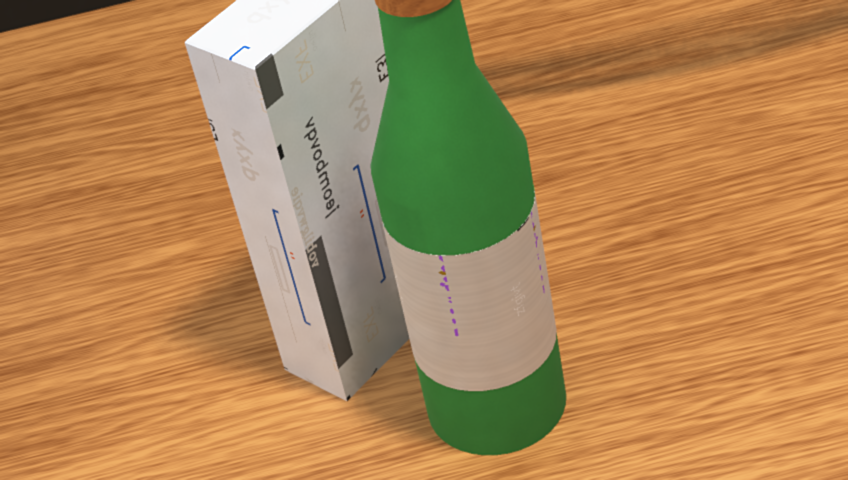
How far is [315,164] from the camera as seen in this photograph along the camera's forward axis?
2.351 feet

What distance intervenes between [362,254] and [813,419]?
198 millimetres

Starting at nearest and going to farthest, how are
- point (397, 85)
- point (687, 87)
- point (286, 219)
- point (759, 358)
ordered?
point (397, 85) → point (286, 219) → point (759, 358) → point (687, 87)

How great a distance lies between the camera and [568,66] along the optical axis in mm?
942

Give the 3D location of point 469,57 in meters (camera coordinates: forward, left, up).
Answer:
(0.648, -0.016, 0.065)

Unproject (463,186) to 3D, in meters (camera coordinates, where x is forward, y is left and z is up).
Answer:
(0.661, -0.014, 0.019)

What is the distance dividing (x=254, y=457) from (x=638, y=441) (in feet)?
0.536

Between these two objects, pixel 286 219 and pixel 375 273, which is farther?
pixel 375 273

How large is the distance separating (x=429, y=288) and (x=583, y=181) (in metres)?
0.199

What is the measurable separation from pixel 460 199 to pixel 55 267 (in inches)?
11.78

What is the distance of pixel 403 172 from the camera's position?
66.4 cm

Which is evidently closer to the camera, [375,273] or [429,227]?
[429,227]

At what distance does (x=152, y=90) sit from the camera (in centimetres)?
98.4

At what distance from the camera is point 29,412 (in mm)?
818

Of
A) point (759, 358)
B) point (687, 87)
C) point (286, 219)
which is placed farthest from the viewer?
point (687, 87)

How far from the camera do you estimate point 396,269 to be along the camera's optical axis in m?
0.707

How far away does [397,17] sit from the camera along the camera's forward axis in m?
0.627

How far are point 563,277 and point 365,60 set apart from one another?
0.164 meters

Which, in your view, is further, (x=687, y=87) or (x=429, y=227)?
(x=687, y=87)

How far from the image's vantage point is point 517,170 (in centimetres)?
67.2

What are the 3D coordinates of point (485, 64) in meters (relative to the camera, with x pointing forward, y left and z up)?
(0.954, -0.032, 0.092)

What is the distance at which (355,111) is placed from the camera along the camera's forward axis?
2.380 ft

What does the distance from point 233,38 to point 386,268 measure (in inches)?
5.55
